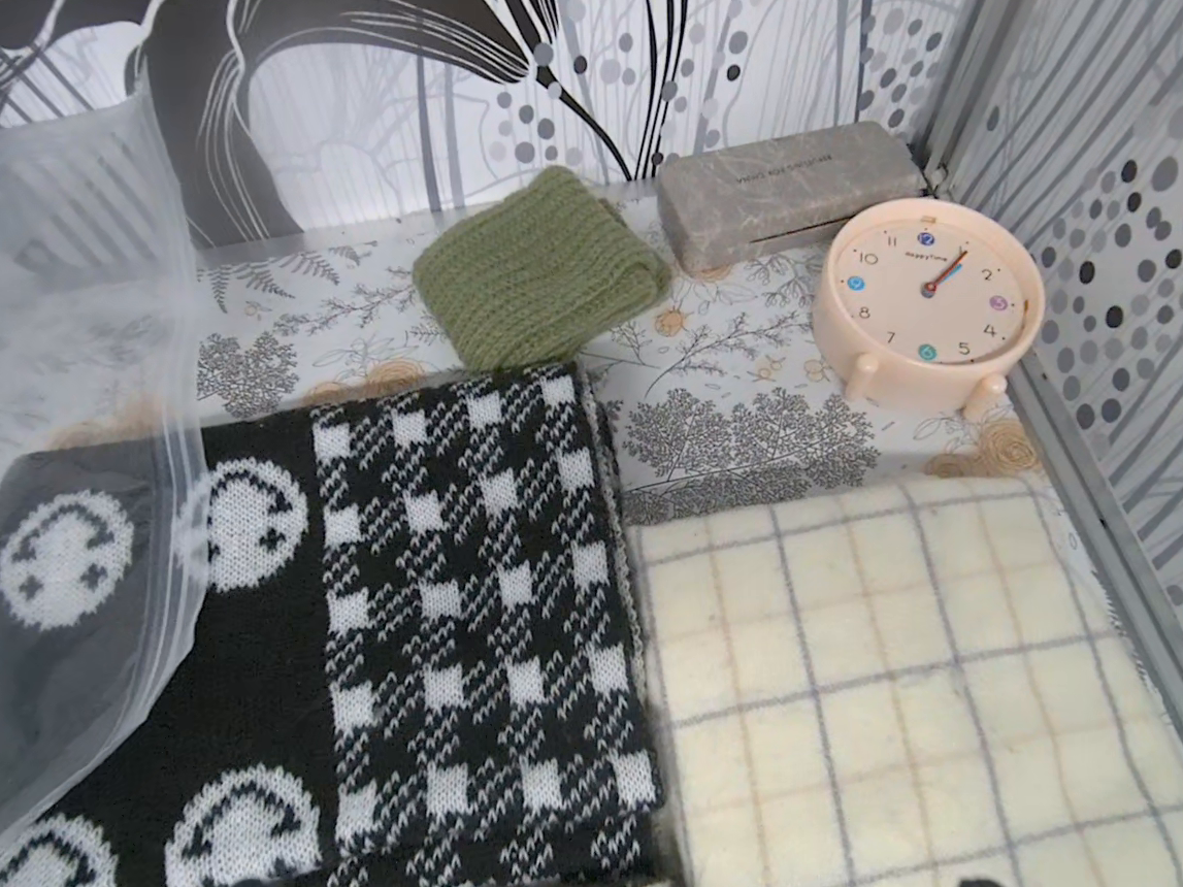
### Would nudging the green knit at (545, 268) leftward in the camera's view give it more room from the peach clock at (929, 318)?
Yes

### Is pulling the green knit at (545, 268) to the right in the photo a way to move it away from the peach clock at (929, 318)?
No

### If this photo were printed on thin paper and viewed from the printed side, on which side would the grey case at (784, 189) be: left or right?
Right

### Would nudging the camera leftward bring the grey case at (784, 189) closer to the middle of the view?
No

